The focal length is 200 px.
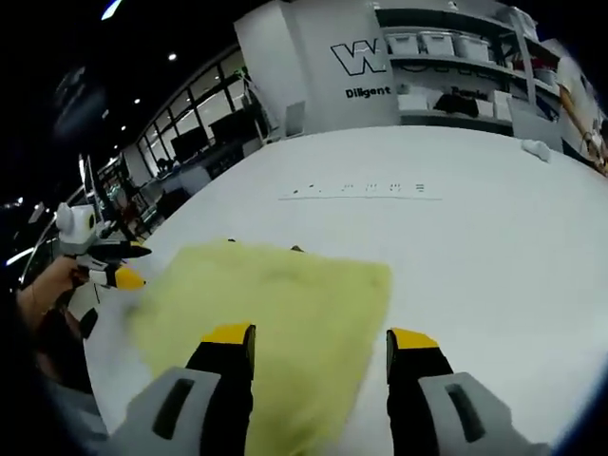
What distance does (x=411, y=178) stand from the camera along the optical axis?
323 millimetres

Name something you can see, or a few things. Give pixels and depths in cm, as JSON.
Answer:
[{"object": "garment", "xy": [275, 303], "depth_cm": 18.9}]

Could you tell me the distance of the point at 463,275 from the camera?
15.5 cm

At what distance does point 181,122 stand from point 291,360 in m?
5.15

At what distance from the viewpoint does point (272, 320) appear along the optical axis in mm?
174

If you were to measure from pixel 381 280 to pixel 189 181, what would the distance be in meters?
2.32

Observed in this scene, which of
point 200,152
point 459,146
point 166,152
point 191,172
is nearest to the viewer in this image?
point 459,146

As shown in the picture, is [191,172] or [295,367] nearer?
[295,367]

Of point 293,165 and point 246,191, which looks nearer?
point 246,191

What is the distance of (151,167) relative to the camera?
14.423ft

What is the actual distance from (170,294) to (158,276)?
10.4 cm

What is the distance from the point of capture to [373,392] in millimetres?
107

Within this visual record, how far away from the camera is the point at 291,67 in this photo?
163.6 cm

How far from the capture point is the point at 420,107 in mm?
1314

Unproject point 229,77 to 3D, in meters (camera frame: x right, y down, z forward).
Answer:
(-1.493, -2.810, 2.438)

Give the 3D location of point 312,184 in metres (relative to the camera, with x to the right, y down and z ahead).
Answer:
(-0.005, -0.106, 0.396)

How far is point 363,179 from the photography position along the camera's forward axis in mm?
359

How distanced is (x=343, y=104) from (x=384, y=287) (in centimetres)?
249.4
